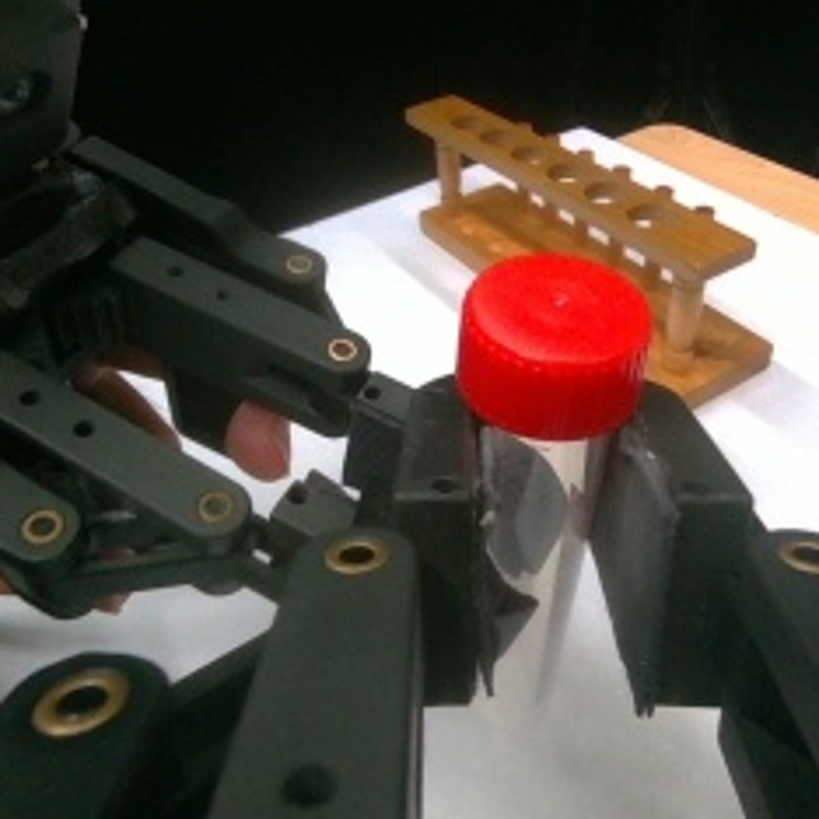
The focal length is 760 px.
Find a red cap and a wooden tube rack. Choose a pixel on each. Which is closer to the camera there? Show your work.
Red cap: pixel (554, 316), depth ≈ 7.0 cm
Wooden tube rack: pixel (575, 211), depth ≈ 36.3 cm
Comparison: 7.0 < 36.3
Closer to the camera: red cap
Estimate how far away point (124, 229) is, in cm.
13.8
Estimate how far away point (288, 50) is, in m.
1.027
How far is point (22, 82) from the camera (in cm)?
11.8
